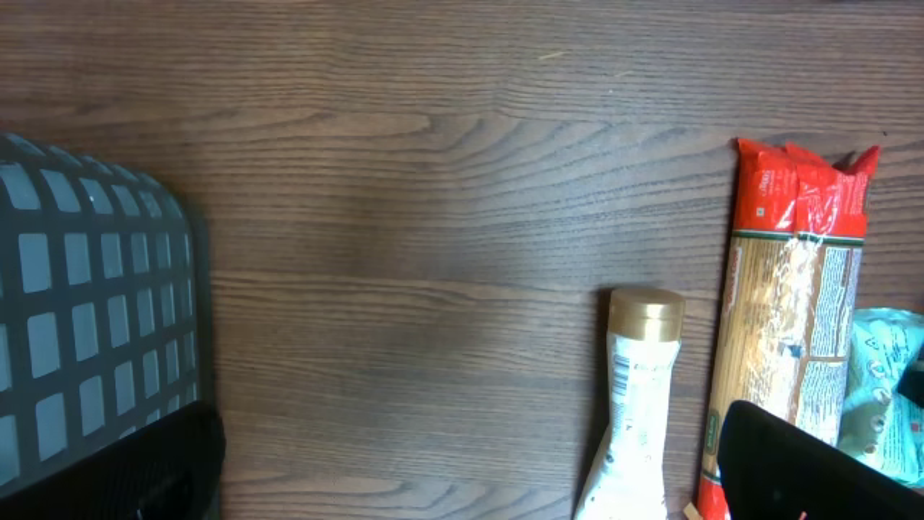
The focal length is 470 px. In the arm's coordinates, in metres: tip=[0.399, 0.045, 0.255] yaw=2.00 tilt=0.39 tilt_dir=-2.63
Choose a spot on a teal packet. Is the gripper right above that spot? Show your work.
Teal packet: at (881, 439)
Spot straight below the gripper: (474, 283)
Error right in the image ~ 0.285 m
Error up in the image ~ -0.102 m
Image right, in the arm's axes = (cos(yaw), sin(yaw)) = (cos(2.00), sin(2.00)) = (-0.416, 0.909)
Image up, in the arm's axes = (-sin(yaw), cos(yaw)) = (-0.909, -0.416)
Move = error right * image right + error up * image up = 0.285 * (-0.416, 0.909) + (-0.102) * (-0.909, -0.416) = (-0.026, 0.301) m
Goal = tip + move = (0.399, 0.045) + (-0.026, 0.301) = (0.373, 0.346) m
Length of the move = sqrt((-0.026)**2 + 0.301**2) = 0.302 m
Lined up (within 0.02 m)? 0.302 >= 0.02, so no
